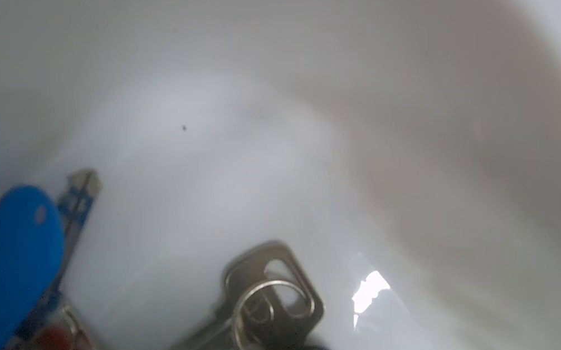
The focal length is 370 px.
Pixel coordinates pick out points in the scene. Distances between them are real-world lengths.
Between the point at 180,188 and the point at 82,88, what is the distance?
3.0cm

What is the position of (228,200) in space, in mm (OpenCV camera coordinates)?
(-13, 6, 92)

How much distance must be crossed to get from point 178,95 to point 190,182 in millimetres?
19

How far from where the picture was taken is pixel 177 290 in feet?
0.30

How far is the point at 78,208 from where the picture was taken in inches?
3.56

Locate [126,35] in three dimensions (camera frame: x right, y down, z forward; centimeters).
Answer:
(-3.5, -2.9, 8.9)

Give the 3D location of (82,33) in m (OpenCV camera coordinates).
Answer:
(-0.044, -0.029, 0.088)

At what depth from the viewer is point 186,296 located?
9.3 centimetres

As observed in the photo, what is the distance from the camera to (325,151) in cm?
9.2

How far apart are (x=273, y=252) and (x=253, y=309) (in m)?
0.01

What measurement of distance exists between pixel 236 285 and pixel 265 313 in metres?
0.01

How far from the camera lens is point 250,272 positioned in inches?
3.66

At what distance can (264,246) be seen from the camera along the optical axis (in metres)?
0.09

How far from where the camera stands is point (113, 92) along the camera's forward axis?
8.9 centimetres

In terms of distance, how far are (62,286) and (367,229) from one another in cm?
7.8

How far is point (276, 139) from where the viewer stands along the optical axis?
0.09m

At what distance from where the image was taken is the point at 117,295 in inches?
3.62
